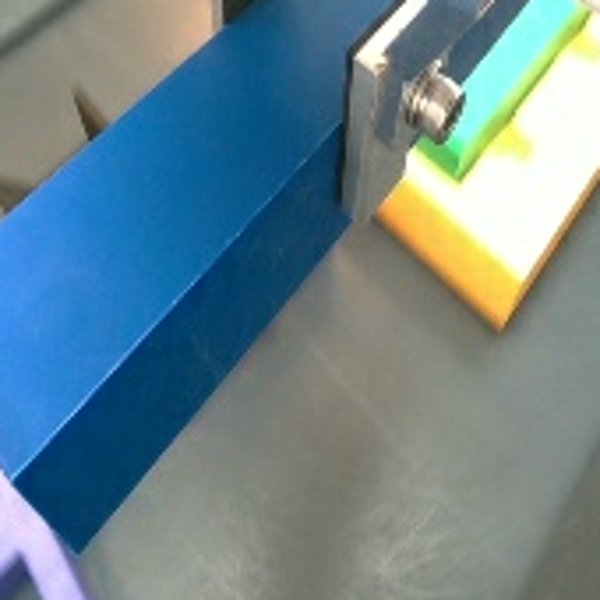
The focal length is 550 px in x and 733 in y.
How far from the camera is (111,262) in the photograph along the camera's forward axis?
0.340ft

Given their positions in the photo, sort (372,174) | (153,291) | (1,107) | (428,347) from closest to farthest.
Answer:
(153,291)
(372,174)
(428,347)
(1,107)

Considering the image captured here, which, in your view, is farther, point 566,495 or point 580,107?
point 580,107

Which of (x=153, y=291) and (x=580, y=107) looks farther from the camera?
(x=580, y=107)

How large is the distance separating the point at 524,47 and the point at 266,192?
327 millimetres

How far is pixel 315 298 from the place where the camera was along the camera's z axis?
392 mm

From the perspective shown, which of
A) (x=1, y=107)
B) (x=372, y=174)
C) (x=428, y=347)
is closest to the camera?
(x=372, y=174)

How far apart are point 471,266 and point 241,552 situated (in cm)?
19.7

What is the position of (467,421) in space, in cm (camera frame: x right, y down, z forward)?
(10.5, 5.7, 35.6)

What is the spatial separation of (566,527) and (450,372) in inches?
3.65

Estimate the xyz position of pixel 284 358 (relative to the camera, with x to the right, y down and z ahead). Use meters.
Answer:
(-0.011, 0.029, 0.375)

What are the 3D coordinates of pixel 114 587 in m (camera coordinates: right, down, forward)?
(-0.107, 0.124, 0.320)

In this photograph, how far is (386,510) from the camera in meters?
0.336

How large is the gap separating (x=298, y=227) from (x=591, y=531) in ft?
0.882

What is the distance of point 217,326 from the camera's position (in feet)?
0.374

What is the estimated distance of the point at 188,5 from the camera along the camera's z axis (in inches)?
20.55

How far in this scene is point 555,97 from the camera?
389 millimetres

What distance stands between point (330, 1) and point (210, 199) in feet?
0.188

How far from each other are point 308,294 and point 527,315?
15.0cm

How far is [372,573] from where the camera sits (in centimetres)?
32.2

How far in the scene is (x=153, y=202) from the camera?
11.0 cm

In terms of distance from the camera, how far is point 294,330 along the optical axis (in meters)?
0.383

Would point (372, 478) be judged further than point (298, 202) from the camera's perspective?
Yes
